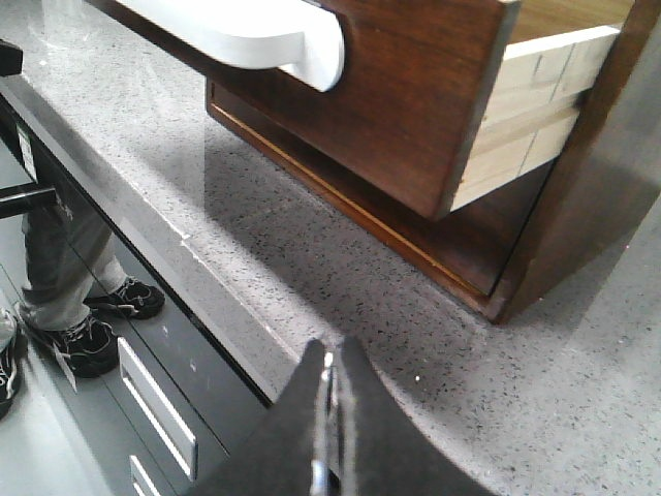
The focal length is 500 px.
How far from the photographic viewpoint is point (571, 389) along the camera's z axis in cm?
28.5

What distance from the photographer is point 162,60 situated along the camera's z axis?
0.593 metres

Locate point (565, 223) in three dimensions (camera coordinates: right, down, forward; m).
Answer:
(0.130, -0.008, 0.287)

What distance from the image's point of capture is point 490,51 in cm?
15.5

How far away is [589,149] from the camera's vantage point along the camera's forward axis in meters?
0.246

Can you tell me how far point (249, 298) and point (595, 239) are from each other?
248mm

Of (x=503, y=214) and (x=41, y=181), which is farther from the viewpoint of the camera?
(x=41, y=181)

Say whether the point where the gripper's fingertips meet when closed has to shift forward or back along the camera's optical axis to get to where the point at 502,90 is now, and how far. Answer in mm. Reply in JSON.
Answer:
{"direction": "forward", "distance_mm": 57}

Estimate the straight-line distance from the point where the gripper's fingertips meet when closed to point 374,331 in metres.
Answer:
0.182

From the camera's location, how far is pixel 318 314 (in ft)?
0.983

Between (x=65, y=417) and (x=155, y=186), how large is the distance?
3.180 ft

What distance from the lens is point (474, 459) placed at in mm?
239

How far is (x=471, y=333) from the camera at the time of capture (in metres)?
0.308

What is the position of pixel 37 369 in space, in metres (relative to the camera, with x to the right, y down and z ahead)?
(-0.700, 0.311, 1.203)

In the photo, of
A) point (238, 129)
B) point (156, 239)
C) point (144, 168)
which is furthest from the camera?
point (238, 129)

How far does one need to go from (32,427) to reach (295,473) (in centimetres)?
126.7

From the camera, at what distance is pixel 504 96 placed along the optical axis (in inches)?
6.97

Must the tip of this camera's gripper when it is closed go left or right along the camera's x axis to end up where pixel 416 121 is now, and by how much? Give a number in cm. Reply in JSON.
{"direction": "right", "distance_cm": 2.9}

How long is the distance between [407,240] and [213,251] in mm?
131

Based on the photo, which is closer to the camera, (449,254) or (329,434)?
(329,434)

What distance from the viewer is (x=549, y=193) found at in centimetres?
26.1

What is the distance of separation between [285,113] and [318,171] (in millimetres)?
155

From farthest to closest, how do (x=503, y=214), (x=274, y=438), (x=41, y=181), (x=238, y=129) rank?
(x=41, y=181) > (x=238, y=129) > (x=503, y=214) > (x=274, y=438)

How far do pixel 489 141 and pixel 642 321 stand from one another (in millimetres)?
240

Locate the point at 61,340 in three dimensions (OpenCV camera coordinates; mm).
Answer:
(-630, 238, 1177)

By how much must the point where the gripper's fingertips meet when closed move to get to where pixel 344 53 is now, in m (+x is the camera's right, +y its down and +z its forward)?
(0.003, -0.103, 0.078)

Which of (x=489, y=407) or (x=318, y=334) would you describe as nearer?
(x=489, y=407)
